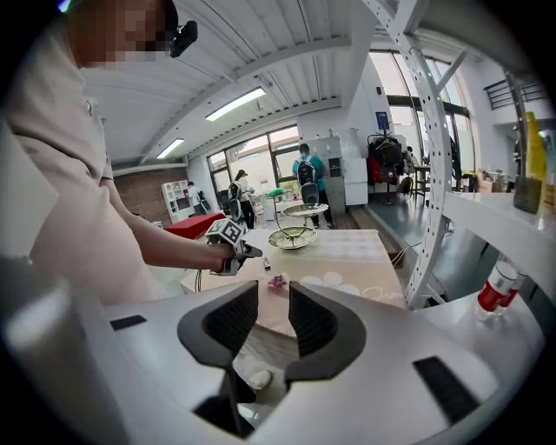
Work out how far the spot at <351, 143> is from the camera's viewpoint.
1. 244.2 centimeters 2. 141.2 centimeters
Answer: 1.
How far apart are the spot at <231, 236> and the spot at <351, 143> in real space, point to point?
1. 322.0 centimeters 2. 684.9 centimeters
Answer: 1.
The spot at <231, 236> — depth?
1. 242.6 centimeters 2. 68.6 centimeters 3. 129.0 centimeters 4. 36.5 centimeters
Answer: 4.
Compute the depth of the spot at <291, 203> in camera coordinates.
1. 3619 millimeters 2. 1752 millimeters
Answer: 1.
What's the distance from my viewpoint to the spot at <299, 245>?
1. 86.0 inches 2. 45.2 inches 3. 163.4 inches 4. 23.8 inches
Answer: 4.
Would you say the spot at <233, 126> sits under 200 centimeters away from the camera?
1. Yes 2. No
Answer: 2.
